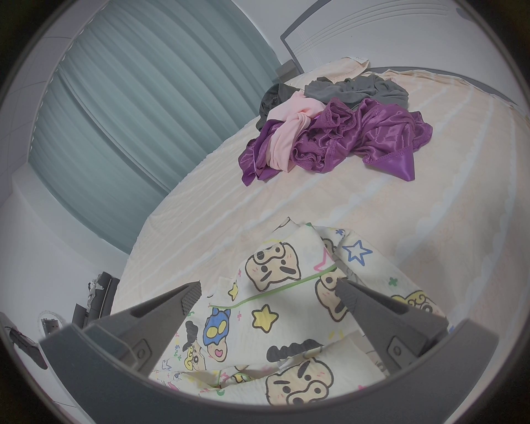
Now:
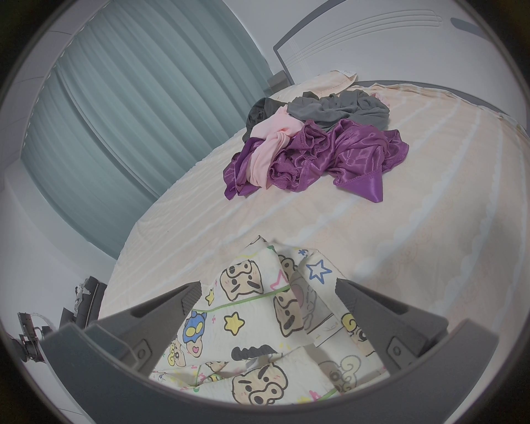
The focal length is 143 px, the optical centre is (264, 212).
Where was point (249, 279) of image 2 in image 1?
[282, 264]
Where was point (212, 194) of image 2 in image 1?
[227, 182]
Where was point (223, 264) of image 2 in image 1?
[246, 252]
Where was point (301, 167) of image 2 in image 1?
[326, 147]
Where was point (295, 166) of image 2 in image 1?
[319, 146]
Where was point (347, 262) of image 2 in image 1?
[388, 242]
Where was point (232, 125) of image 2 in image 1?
[241, 117]
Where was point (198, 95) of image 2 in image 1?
[206, 88]
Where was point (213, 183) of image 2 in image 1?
[227, 171]
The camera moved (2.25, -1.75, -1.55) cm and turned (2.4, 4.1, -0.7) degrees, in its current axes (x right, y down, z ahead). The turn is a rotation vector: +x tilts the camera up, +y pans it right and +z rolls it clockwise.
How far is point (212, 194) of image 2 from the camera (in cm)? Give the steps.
Match in image 1: (227, 182)
Lens distortion: small
Without the rotation = (227, 182) rotated by (-2.4, -4.1, 0.7) degrees = (217, 187)
Disparity in y = 187 − 194 = -7 px, too small to triangulate
Estimated depth ≈ 42.9 cm
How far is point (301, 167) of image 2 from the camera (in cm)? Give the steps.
Match in image 1: (326, 147)
Lens distortion: too large to triangulate
Estimated depth ≈ 23.1 cm
